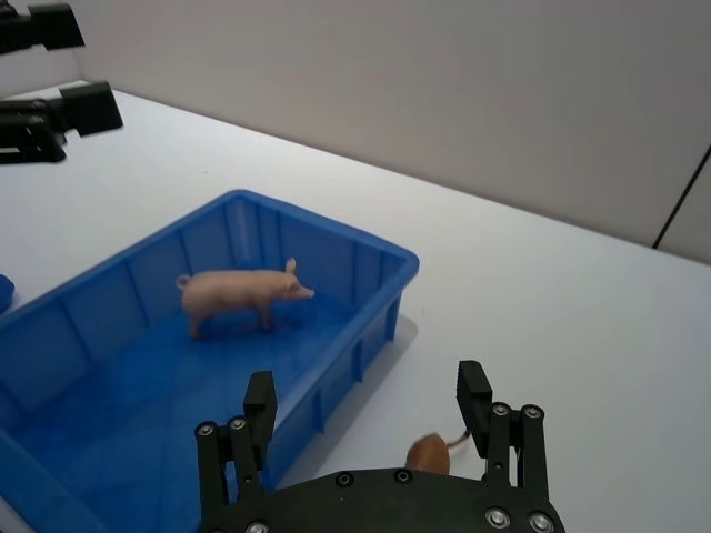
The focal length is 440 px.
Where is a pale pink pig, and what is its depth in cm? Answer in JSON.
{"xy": [239, 299], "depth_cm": 31.7}
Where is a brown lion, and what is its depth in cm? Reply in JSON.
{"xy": [427, 453], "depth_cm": 21.8}
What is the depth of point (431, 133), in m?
0.512
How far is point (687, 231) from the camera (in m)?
0.418
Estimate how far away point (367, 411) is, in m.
0.289
